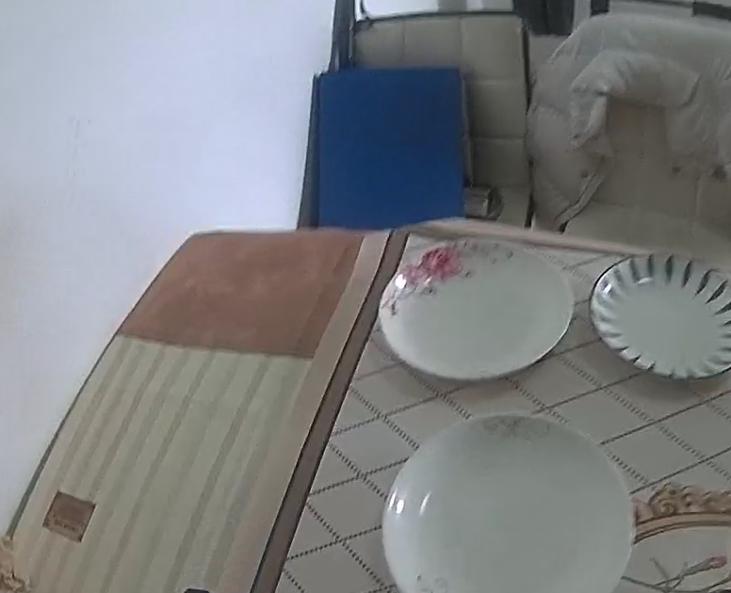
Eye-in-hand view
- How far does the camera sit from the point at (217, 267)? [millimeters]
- The point at (217, 267) sits about 804 millimeters away.
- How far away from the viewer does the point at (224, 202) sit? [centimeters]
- Maybe 96.2 centimeters.
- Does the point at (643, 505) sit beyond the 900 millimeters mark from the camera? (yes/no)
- no
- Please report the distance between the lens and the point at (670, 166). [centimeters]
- Close to 105.4 centimeters.
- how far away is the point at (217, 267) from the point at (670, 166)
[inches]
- It comes to 34.9 inches.
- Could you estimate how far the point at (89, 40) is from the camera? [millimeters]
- Roughly 640 millimeters.
